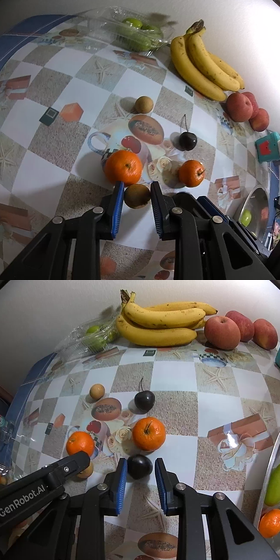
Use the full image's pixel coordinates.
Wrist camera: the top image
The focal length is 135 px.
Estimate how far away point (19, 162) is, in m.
0.12
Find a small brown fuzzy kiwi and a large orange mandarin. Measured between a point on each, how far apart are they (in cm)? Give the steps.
Small brown fuzzy kiwi: pixel (137, 195), depth ≈ 11.9 cm
Large orange mandarin: pixel (123, 167), depth ≈ 12.8 cm
Gap across the image ≈ 2.9 cm
Depth gap = 12.8 − 11.9 = 0.9 cm
Total distance = √(gap across the image² + depth gap²) = √(2.9² + 0.9²) = 3.0 cm
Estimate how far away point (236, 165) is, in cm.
23.0
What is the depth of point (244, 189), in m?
0.23
